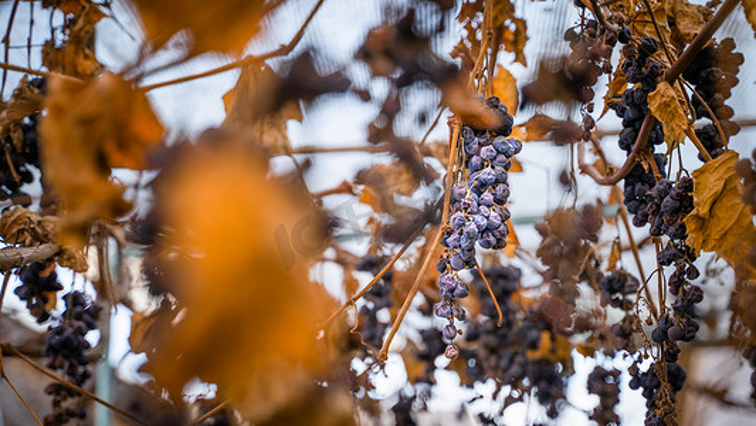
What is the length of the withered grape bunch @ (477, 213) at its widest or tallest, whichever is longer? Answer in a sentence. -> Along its longest axis, the withered grape bunch @ (477, 213) measures 0.194 m.
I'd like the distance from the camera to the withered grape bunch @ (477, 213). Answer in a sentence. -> Seen from the camera, the withered grape bunch @ (477, 213) lies at a depth of 0.677 m.
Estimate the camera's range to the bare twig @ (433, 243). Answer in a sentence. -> The camera's distance to the bare twig @ (433, 243) comes out to 0.686 m.
